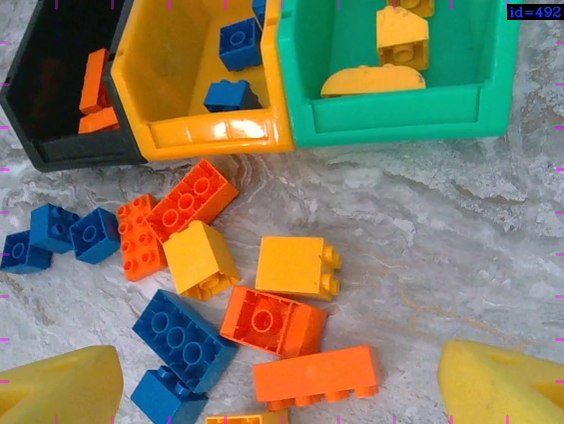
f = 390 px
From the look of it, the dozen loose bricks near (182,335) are 24.9 centimetres from the camera.
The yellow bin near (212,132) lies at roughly 26.6 centimetres from the camera.
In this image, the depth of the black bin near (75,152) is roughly 31.8 centimetres.
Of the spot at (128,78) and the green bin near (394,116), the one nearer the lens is the green bin near (394,116).
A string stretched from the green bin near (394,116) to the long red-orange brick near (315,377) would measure 14.9 centimetres.
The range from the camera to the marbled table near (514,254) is 21.3 centimetres.
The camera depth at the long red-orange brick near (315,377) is 19.6 centimetres.
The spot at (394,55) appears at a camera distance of 25.7 centimetres.
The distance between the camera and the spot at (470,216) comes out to 22.8 centimetres.
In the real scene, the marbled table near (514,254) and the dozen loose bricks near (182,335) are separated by 20.2 centimetres, point to point.
